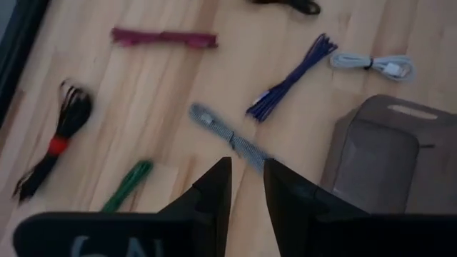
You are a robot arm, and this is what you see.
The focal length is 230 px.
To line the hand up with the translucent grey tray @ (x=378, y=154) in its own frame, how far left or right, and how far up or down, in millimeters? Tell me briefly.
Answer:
Shift 207 mm to the right and 92 mm down.
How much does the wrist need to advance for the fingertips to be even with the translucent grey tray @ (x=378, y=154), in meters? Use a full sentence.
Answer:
In the gripper's forward direction, the gap from the tips to the translucent grey tray @ (x=378, y=154) measures 0.21 m.
